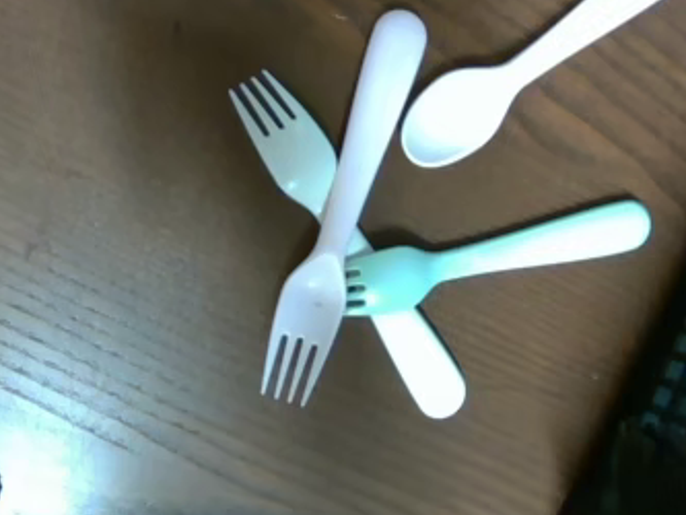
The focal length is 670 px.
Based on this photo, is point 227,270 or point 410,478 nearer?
point 227,270

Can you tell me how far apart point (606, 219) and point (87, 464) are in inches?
9.40

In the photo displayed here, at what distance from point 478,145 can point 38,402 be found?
0.661ft

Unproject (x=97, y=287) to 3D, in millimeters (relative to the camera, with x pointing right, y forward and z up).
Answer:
(-93, 249, -11)

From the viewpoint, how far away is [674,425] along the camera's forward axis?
0.919ft

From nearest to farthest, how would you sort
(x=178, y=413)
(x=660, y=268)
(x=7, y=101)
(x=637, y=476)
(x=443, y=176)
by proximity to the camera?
1. (x=637, y=476)
2. (x=7, y=101)
3. (x=178, y=413)
4. (x=443, y=176)
5. (x=660, y=268)

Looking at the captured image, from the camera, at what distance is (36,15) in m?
0.233

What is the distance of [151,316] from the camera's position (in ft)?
0.837

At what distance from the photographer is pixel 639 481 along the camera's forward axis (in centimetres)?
9.4

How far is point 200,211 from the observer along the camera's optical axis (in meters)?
0.257

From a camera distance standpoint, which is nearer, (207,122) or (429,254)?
(207,122)

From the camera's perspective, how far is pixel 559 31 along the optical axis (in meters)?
0.289

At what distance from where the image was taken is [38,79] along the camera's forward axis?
0.235 metres

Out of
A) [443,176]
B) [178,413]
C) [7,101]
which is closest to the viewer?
[7,101]

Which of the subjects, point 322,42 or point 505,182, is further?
point 505,182

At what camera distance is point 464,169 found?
0.286m

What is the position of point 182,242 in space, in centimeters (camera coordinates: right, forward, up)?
(-6.3, 25.6, 0.6)

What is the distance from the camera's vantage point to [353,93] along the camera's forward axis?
269 mm

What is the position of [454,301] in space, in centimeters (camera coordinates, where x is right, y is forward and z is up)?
(4.6, 29.0, -1.8)

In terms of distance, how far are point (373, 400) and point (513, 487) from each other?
7.9 centimetres

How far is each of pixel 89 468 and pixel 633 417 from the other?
229 mm

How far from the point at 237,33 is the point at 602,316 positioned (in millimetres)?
202

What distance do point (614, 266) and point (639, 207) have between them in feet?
0.094
